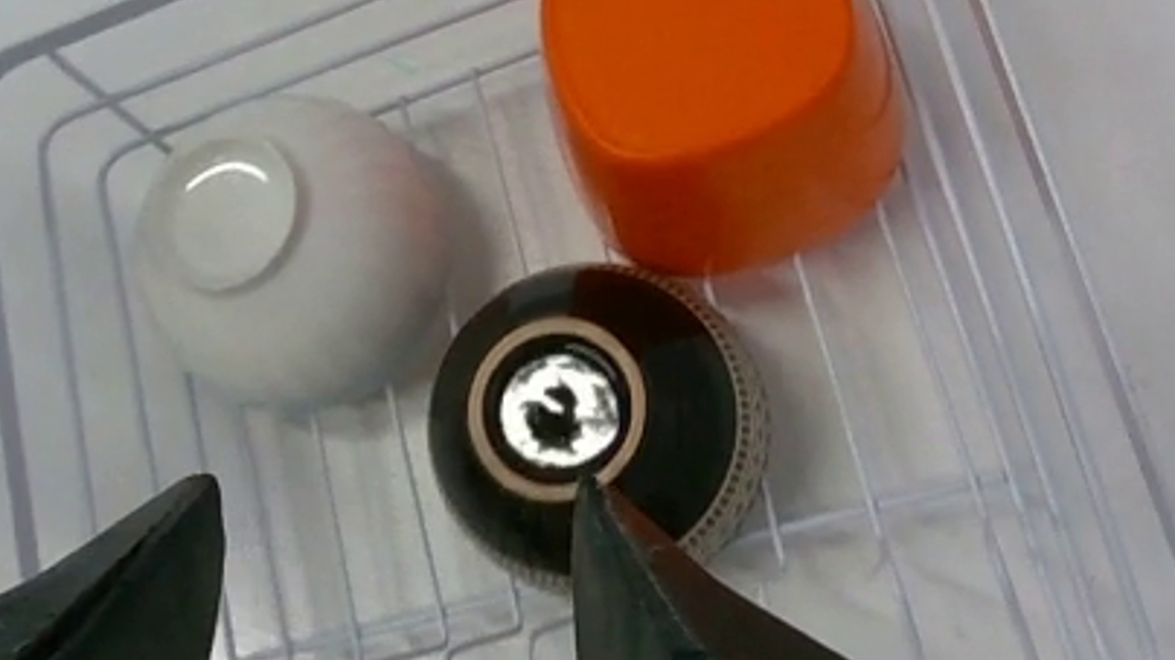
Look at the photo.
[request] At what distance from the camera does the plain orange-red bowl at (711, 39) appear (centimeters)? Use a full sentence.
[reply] The z-distance from the camera to the plain orange-red bowl at (711, 39) is 31.9 cm.
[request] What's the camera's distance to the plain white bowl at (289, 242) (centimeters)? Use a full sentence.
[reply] The estimated depth of the plain white bowl at (289, 242) from the camera is 37.2 cm.
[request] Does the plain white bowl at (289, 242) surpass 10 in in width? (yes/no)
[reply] no
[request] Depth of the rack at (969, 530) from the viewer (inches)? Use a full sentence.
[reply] The rack at (969, 530) has a depth from the camera of 14.5 in.
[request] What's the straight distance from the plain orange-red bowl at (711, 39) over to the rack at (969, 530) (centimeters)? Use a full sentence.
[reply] The 3D distance between the plain orange-red bowl at (711, 39) and the rack at (969, 530) comes to 18.1 cm.
